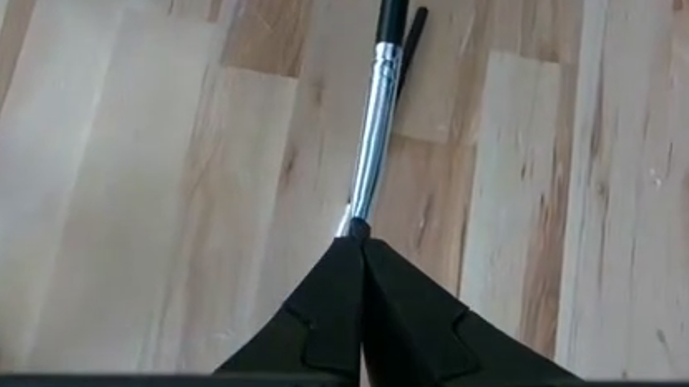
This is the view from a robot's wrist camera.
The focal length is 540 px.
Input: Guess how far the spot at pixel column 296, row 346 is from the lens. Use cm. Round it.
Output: 6 cm.
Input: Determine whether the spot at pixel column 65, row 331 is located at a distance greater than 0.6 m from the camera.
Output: No.
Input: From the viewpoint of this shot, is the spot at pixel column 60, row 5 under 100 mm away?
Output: No.
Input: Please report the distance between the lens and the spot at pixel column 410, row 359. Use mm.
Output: 69 mm.
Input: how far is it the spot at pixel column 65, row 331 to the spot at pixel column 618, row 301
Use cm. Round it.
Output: 24 cm.
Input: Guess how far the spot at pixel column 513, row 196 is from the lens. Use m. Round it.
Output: 0.25 m.
